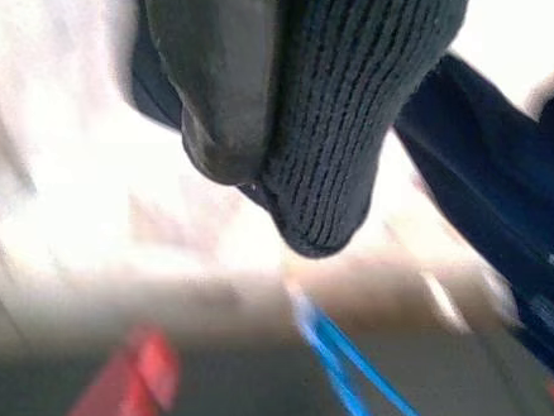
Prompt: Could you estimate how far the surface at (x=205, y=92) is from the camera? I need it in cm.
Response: Roughly 6.6 centimeters from the viewpoint.

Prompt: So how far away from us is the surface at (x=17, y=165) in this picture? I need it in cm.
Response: Roughly 91.6 centimeters from the viewpoint.

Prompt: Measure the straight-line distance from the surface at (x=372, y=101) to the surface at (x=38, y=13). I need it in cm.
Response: Roughly 83.6 centimeters.

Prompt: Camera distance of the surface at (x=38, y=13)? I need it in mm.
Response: Around 753 millimeters.

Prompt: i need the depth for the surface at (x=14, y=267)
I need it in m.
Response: Close to 1.092 meters.

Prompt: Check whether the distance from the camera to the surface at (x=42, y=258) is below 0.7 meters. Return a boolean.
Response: false

